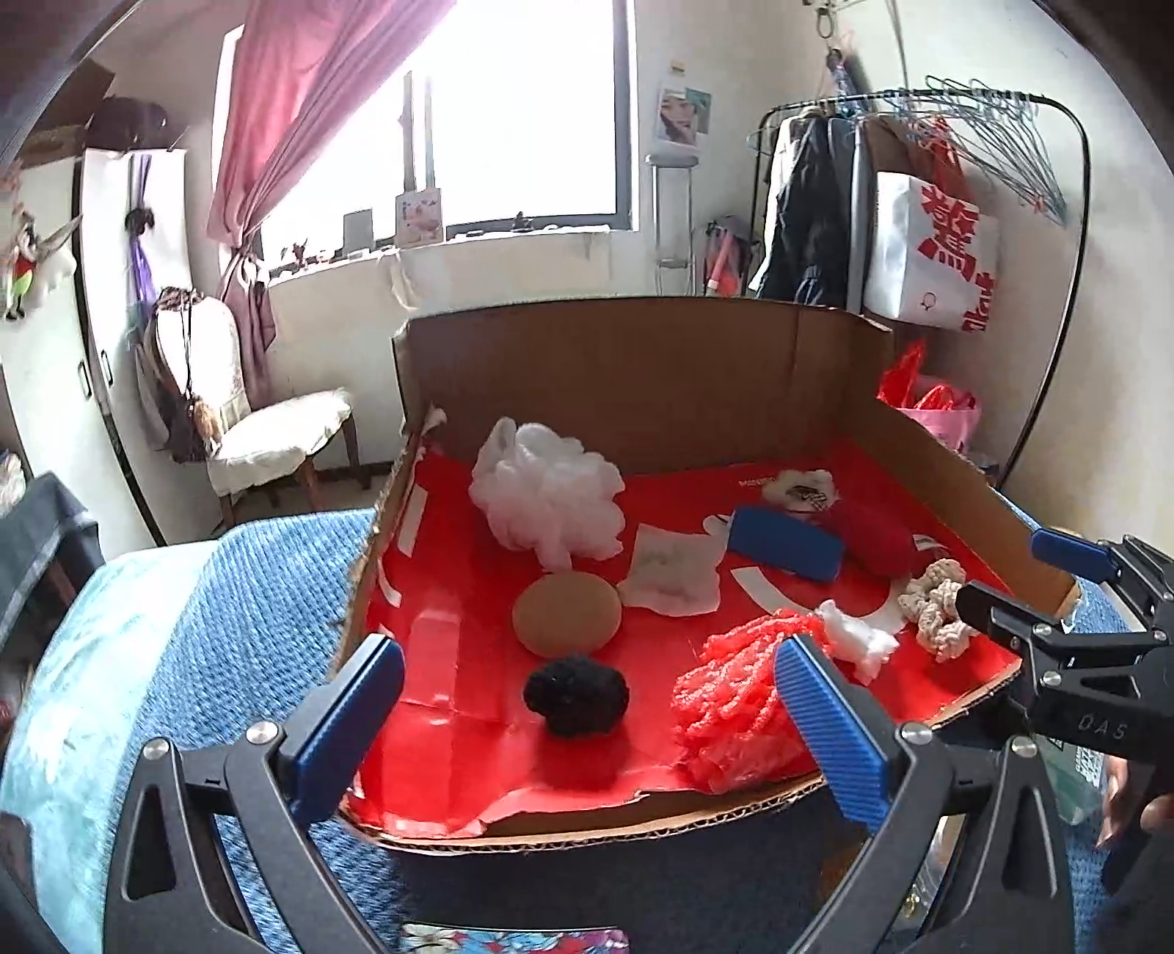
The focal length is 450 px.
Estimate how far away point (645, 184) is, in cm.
134.4
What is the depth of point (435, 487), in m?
0.28
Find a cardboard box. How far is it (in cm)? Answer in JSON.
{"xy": [646, 368], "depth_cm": 30.3}
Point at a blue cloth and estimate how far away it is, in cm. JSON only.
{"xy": [786, 541], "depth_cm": 26.3}
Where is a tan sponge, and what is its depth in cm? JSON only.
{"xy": [567, 613], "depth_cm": 22.6}
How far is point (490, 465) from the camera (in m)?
0.25
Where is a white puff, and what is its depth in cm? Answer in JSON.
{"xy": [547, 496], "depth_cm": 23.1}
